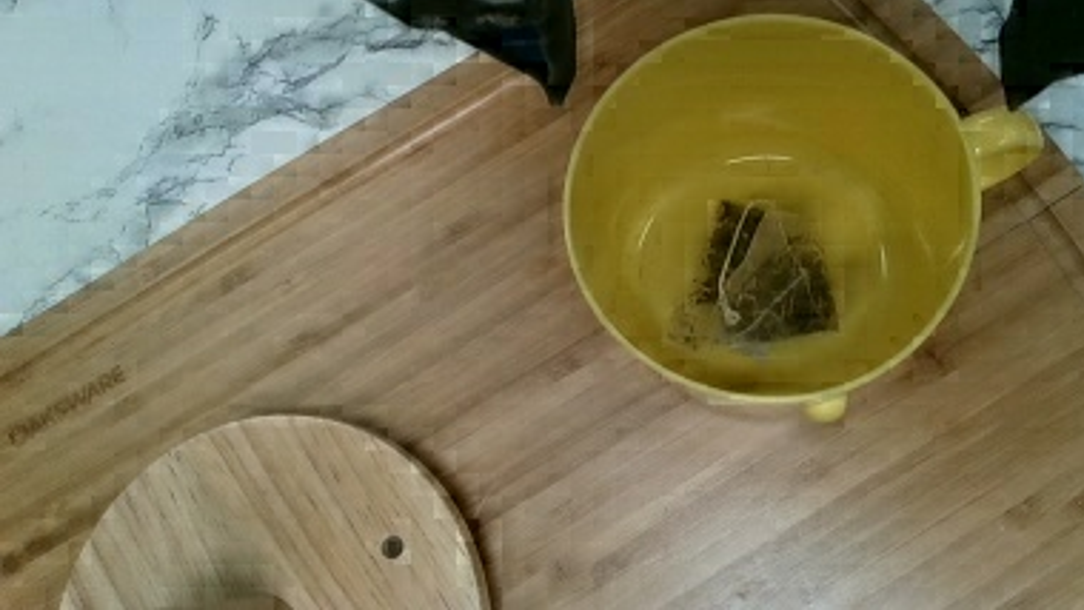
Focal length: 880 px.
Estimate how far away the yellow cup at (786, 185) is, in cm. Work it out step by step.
True size ≈ 12.0 cm
Opposite edges: (681, 384), (866, 37)
Size in the image = √((866 - 681)² + (384 - 37)²) = 393 px
Depth = focal length × true size / size in the image = 880 × 12.0 / 393 = 26.9 cm
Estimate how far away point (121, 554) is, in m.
0.286
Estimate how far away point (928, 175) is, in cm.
25.0
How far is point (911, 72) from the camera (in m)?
0.229
